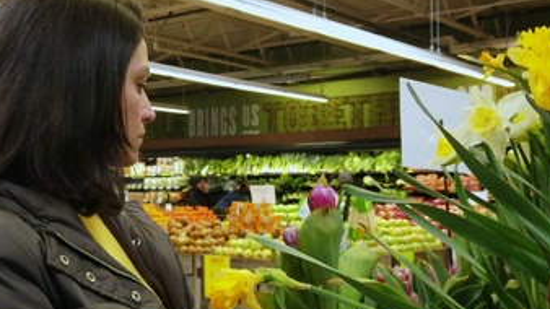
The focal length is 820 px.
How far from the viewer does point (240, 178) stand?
505 inches

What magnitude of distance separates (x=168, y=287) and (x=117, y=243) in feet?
0.33

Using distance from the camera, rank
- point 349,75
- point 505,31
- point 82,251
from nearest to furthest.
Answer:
1. point 82,251
2. point 505,31
3. point 349,75

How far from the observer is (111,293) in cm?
102

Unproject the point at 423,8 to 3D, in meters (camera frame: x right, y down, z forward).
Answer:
(1.93, -1.90, 10.98)

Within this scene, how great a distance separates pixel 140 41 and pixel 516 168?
536mm

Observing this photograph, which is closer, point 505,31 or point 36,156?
point 36,156

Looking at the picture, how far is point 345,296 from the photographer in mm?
853

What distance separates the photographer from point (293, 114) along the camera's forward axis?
48.4 ft

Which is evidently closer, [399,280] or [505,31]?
[399,280]

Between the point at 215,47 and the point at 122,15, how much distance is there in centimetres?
1193

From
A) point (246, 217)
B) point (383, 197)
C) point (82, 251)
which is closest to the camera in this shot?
point (383, 197)

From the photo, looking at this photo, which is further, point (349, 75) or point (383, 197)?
point (349, 75)

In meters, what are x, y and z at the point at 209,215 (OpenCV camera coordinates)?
(-0.64, 0.59, 7.87)

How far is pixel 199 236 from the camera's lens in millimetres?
6088

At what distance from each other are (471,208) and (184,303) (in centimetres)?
53

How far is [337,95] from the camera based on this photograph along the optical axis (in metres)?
14.5

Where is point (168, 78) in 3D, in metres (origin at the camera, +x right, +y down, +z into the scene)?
(-2.02, -1.43, 15.47)

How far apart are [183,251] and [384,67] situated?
8.73m

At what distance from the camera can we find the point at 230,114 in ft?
51.7

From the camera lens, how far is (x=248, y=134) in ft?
46.5

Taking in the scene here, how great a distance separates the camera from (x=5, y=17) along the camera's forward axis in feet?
3.62

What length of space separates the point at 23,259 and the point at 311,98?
11.9m
